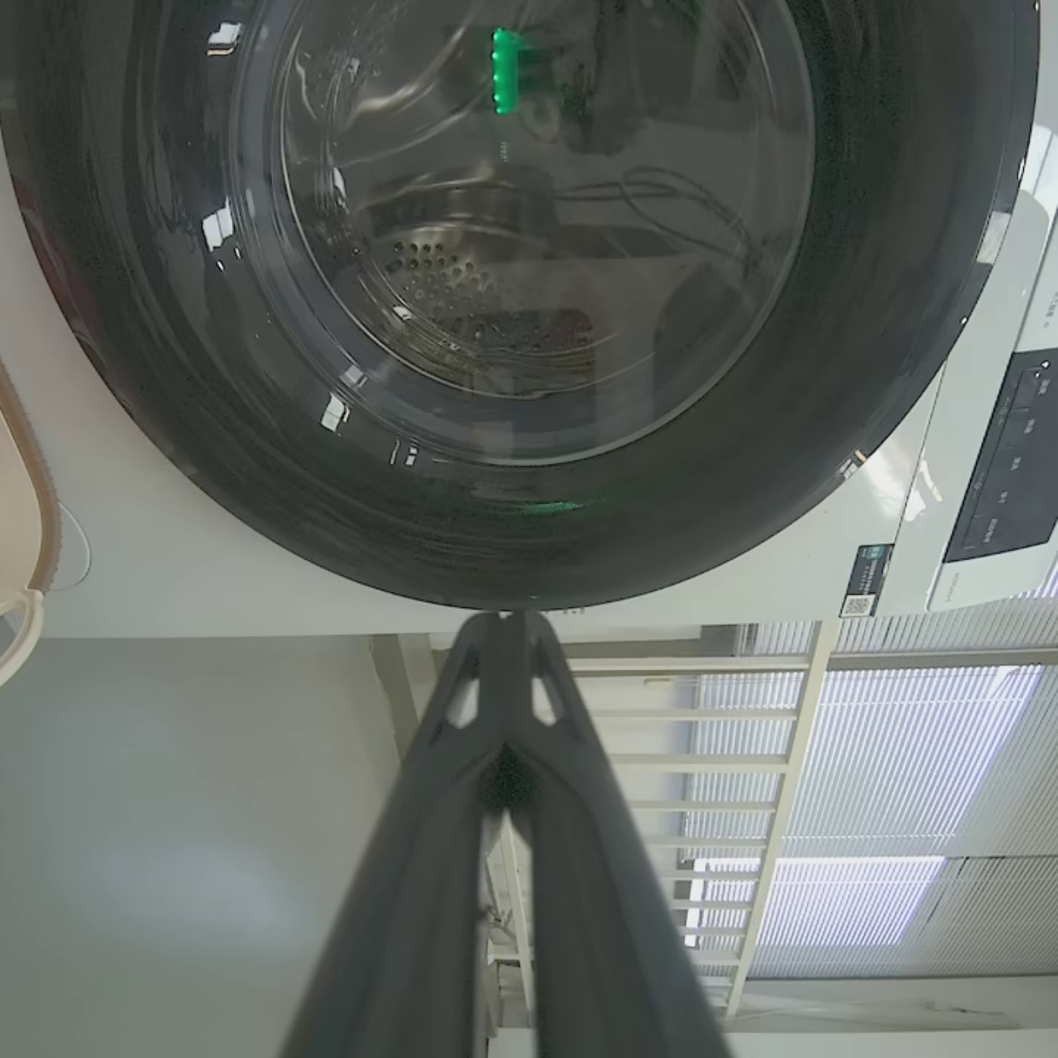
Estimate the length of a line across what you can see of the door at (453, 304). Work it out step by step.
Actual size ~ 48.2 cm
Opposite edges: (59, 304), (970, 304)
Size in pixels = 970 - 59 = 911 px
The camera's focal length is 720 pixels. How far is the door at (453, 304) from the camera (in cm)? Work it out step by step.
Depth = focal length * actual size / size in pixels = 720 * 48.2 / 911 = 38.1 cm
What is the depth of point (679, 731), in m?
2.097
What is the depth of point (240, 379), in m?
0.419
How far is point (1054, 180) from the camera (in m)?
0.365
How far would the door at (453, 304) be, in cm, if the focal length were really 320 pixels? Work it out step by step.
Depth = focal length * actual size / size in pixels = 320 * 48.2 / 911 = 16.9 cm
